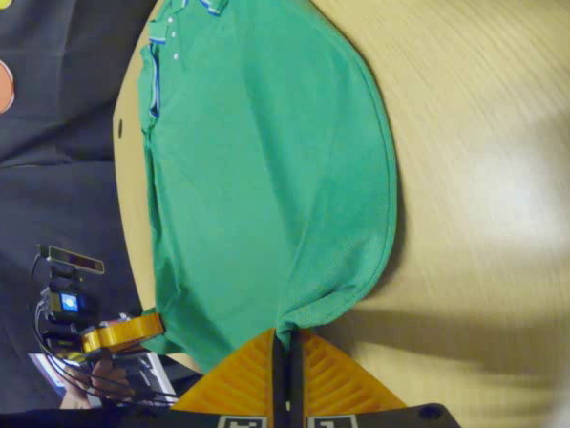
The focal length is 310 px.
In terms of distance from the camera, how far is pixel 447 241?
0.390 ft

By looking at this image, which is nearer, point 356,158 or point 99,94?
point 356,158

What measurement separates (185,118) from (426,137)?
266 millimetres

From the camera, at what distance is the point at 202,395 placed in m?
0.082

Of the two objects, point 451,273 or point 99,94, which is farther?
point 99,94

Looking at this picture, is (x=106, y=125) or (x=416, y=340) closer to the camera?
(x=416, y=340)

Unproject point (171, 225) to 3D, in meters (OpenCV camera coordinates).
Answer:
(-0.142, 0.018, 0.366)

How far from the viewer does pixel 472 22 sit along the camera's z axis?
0.087 metres

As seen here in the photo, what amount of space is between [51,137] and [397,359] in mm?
1123

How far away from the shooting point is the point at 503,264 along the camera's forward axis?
99 mm

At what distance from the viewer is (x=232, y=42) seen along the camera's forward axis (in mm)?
225

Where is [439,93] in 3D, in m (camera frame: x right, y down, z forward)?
(0.066, -0.058, 0.110)

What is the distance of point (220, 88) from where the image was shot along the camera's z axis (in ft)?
0.811

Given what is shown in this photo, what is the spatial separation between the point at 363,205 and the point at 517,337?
10.2 centimetres

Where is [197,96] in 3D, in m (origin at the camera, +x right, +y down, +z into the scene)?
(-0.090, -0.134, 0.283)

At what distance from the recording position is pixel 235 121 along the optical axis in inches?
9.08

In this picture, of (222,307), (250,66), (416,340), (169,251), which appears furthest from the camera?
(169,251)

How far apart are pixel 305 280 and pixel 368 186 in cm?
6.3

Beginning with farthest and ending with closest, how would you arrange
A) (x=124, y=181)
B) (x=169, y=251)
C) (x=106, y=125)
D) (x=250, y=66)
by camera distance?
1. (x=106, y=125)
2. (x=124, y=181)
3. (x=169, y=251)
4. (x=250, y=66)

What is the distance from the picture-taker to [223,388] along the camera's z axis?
0.290ft

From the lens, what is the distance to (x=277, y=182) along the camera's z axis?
0.195 metres

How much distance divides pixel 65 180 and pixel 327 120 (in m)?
1.116

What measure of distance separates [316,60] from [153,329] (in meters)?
0.354
